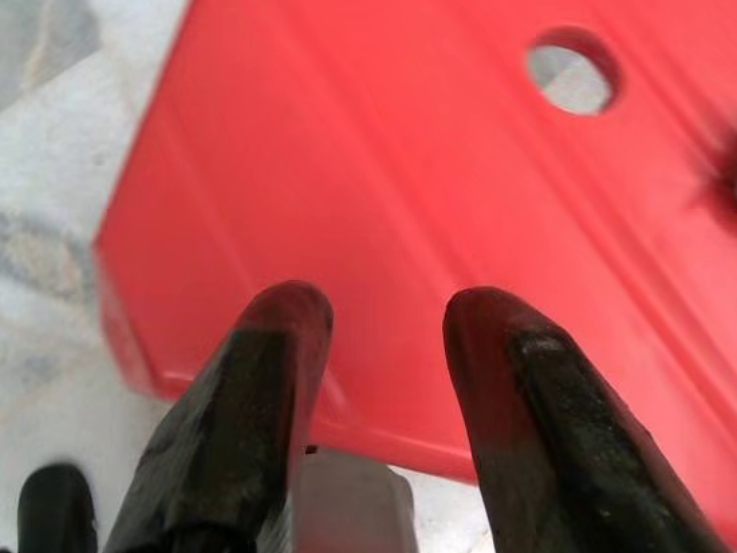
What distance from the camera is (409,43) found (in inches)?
7.20

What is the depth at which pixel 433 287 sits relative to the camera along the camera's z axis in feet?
0.533

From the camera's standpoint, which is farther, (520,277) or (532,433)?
(520,277)

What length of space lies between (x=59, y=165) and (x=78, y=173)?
26 millimetres

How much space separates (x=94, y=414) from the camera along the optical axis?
56.5 cm

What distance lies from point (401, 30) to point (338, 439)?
0.137 meters

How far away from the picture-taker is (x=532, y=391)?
0.064m

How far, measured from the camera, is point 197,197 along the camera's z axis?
6.68 inches

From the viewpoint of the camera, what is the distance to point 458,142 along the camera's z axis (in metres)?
0.174

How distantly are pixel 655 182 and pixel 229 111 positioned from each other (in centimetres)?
14.0

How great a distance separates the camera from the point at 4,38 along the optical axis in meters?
0.668

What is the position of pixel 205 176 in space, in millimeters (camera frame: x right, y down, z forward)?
(-52, -32, 171)

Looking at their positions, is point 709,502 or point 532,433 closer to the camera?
point 532,433

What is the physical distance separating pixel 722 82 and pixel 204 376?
7.72 inches

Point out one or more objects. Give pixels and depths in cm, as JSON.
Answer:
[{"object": "stool", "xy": [472, 220], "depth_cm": 16.8}]

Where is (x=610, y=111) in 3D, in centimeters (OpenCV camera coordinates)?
(8.0, -5.4, 17.7)

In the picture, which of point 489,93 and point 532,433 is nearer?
point 532,433

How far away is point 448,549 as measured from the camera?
54.6 centimetres
